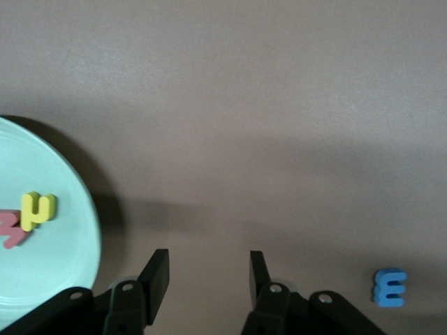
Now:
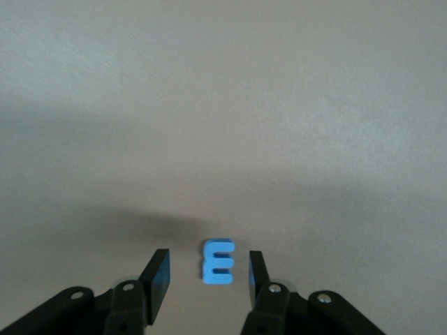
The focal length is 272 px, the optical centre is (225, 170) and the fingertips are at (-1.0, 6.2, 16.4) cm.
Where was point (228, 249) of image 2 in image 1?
[401, 278]
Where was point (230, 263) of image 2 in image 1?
[402, 289]
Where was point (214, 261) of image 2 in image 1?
[388, 289]
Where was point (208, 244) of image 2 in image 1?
[382, 274]
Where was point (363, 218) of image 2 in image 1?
out of view
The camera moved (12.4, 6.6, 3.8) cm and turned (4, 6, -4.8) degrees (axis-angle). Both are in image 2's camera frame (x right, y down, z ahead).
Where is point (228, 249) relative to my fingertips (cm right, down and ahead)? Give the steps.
In image 1: (401, 278)
Lens distortion: small
Without the rotation = (401, 278) rotated by (-4, -6, 4.8) degrees = (358, 307)
Disparity in x = 358 - 228 = 130 px
Pixels from centre = 358 - 225 = 133 px
Depth = (focal length · move right - pixels from centre · move ahead) / disparity = (272 · 12.4 - 133 · 3.8) / 130 = (3372.8 - 505.4) / 130 = 2867.4 / 130 = 22.1 cm
Right of the camera = (x - centre x) · depth / focal length = (228 - 225) · 22.1 / 272 = 0.2 cm
Down from the camera = (y - centre y) · depth / focal length = (249 - 170) · 22.1 / 272 = 6.4 cm
From the fingertips = (right, down, depth) - fingertips = (0.2, 6.4, 22.1) - (-1.0, 6.2, 16.4) = (1.2, 0.2, 5.7) cm
Between the fingers? no
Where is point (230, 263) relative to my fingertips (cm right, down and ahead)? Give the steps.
In image 1: (402, 289)
Lens distortion: small
Without the rotation = (402, 289) rotated by (-4, -6, 4.8) degrees = (358, 318)
Disparity in x = 358 - 230 = 128 px
Pixels from centre = 358 - 225 = 133 px
Depth = (focal length · move right - pixels from centre · move ahead) / disparity = (272 · 12.4 - 133 · 3.8) / 128 = (3372.8 - 505.4) / 128 = 2867.4 / 128 = 22.4 cm
Right of the camera = (x - centre x) · depth / focal length = (230 - 225) · 22.4 / 272 = 0.4 cm
Down from the camera = (y - centre y) · depth / focal length = (263 - 170) · 22.4 / 272 = 7.7 cm
From the fingertips = (right, down, depth) - fingertips = (0.4, 7.7, 22.4) - (-1.0, 6.2, 16.4) = (1.4, 1.5, 6.0) cm
Between the fingers? no
